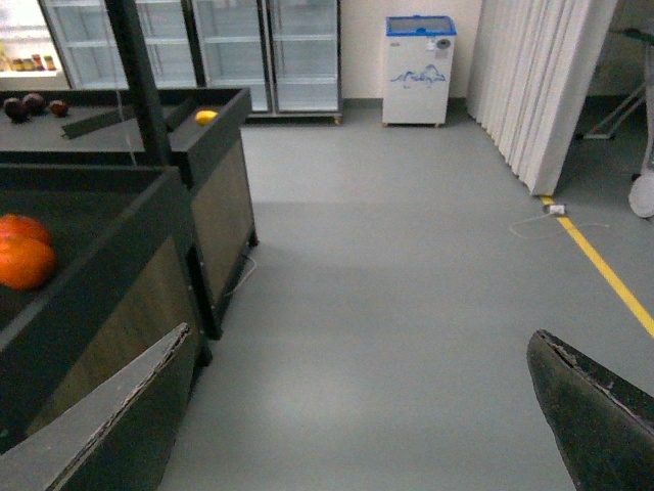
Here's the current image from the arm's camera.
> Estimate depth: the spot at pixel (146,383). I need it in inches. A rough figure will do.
I'd say 3 inches.
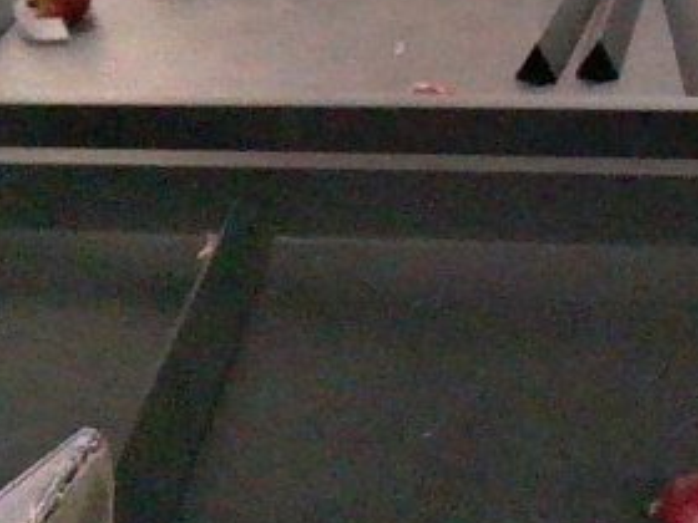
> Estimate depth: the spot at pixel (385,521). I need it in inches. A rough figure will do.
I'd say 24 inches.
